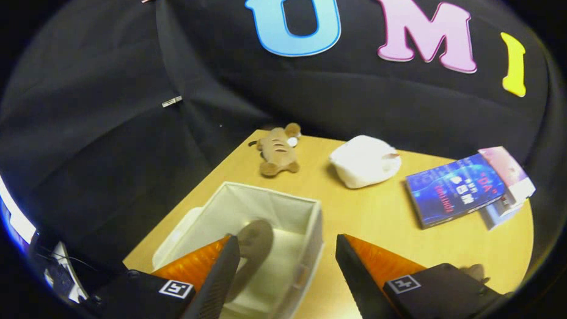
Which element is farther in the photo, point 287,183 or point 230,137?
point 230,137

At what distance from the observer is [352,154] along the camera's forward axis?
0.47 metres

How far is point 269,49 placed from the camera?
64.2 cm

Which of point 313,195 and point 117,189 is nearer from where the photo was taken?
point 313,195

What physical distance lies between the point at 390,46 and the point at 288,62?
14.49 inches

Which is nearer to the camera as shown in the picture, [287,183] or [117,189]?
[287,183]

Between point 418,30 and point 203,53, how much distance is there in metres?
0.89

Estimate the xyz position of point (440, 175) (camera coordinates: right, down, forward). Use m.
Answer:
(0.412, 0.047, 0.407)

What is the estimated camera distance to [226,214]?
14.88 inches

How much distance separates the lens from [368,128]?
0.69 m

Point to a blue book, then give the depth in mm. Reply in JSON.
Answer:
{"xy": [454, 189], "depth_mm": 352}

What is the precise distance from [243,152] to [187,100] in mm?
494

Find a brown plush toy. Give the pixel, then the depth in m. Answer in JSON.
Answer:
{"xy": [278, 153], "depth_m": 0.607}

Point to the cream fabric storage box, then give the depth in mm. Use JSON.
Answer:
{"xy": [302, 249], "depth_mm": 234}

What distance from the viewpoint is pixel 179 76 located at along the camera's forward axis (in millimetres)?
847

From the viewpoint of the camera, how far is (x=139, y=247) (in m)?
0.42

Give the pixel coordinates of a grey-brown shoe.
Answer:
(255, 242)

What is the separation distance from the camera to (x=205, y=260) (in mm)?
102

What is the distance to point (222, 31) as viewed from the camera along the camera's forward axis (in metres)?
0.65

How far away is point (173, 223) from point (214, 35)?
0.86m

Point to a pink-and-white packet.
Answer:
[510, 173]

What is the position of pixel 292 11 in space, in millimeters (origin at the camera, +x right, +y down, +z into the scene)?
(26, -580, 505)
